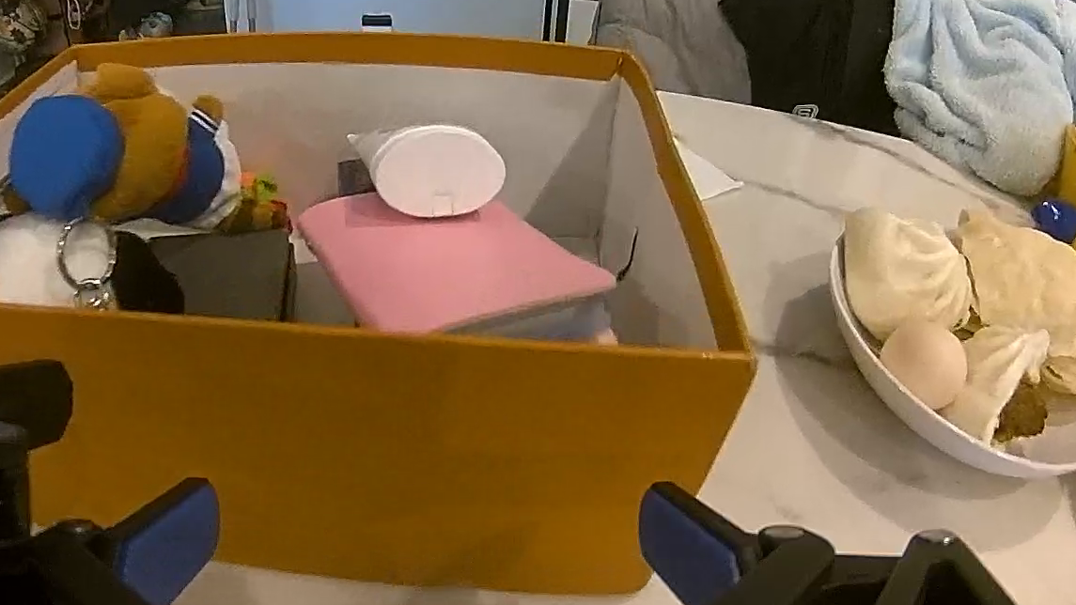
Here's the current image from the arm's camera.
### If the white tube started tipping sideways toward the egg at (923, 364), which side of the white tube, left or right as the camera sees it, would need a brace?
right

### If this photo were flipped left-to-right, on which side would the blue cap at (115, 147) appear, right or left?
right

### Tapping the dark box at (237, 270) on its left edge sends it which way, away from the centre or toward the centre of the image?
toward the centre

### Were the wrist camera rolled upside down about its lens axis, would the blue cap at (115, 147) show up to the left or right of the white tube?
right

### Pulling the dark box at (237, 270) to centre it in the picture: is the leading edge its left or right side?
right

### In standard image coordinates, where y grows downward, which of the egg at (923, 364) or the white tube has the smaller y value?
the white tube

